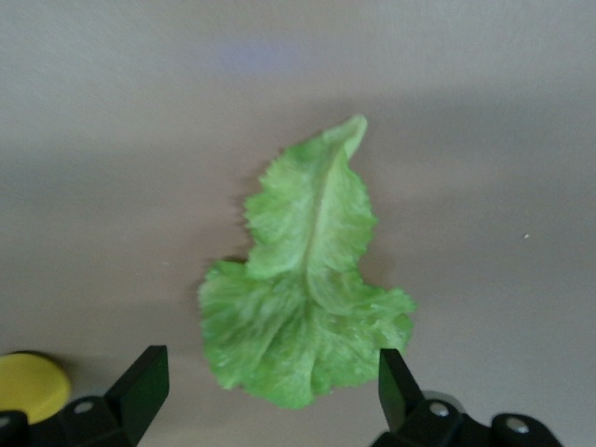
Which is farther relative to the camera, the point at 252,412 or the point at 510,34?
the point at 252,412

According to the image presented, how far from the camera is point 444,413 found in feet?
0.33

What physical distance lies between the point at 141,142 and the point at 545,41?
19.3cm

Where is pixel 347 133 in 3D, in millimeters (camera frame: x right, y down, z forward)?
(22, -42, 167)

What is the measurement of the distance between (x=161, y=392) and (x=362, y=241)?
4.15 inches

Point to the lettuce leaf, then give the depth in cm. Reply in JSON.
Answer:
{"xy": [306, 284], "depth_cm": 18.5}

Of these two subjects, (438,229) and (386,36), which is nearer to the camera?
(386,36)

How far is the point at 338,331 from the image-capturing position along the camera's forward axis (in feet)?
0.67

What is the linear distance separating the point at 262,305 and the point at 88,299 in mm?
97

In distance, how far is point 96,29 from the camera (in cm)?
14.9

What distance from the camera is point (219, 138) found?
169 millimetres

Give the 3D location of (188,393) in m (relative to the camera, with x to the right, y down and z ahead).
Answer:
(-0.070, 0.106, 0.224)

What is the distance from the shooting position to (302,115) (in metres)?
0.17

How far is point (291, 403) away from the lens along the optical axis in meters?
0.21

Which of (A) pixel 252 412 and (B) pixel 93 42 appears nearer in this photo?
(B) pixel 93 42

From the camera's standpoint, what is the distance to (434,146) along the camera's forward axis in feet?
0.59

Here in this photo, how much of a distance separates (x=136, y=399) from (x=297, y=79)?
0.468 ft

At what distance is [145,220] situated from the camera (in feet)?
0.59
